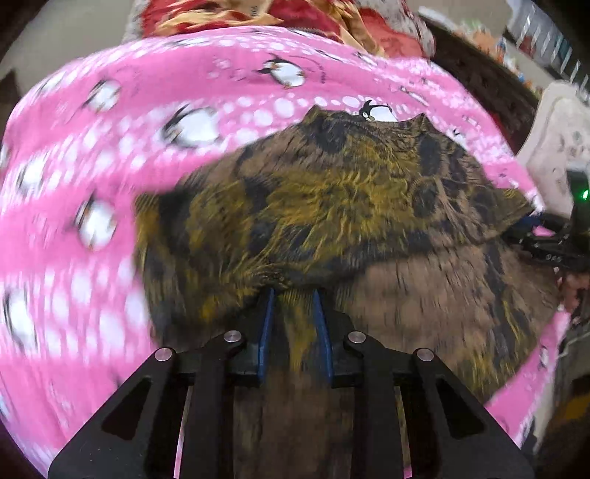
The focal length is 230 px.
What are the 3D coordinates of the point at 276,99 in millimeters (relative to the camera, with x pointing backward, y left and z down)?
(-177, 14, -128)

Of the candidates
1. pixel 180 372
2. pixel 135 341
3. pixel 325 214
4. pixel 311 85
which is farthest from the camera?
pixel 311 85

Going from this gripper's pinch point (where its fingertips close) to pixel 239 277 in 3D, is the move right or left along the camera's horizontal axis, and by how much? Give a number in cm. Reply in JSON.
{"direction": "left", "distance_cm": 2.8}

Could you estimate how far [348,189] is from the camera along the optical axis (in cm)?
15.1

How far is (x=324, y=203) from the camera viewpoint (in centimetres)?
14.3

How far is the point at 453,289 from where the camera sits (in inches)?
5.56

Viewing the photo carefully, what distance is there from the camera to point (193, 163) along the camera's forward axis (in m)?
0.151

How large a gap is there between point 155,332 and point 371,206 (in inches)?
6.18

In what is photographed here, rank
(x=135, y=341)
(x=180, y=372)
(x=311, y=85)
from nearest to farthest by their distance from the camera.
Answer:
(x=180, y=372) → (x=135, y=341) → (x=311, y=85)

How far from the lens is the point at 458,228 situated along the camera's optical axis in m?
0.170

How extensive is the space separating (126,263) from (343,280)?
13.1cm

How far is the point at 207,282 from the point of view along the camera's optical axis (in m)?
0.113

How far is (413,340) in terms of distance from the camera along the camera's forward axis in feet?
0.392

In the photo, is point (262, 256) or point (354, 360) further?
point (262, 256)

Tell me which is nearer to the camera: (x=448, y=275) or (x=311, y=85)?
(x=448, y=275)

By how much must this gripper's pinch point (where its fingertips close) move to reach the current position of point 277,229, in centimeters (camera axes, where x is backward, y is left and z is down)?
(-0.1, 0.8, -4.1)

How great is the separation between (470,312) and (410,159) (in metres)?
0.147

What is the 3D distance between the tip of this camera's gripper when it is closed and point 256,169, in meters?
0.087

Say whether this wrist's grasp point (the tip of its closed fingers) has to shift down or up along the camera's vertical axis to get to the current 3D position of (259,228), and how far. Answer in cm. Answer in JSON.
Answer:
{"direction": "up", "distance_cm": 4.1}

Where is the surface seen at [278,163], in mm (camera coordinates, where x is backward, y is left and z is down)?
(-151, 9, -53)

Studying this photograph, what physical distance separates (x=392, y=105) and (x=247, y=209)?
0.673 feet

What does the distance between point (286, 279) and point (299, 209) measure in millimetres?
43

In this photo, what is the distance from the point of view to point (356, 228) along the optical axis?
142 millimetres

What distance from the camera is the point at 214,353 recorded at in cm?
6.8

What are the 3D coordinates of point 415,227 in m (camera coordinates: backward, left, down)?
(-0.155, -0.094, -0.010)

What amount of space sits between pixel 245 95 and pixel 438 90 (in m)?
0.416

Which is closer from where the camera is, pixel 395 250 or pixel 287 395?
pixel 287 395
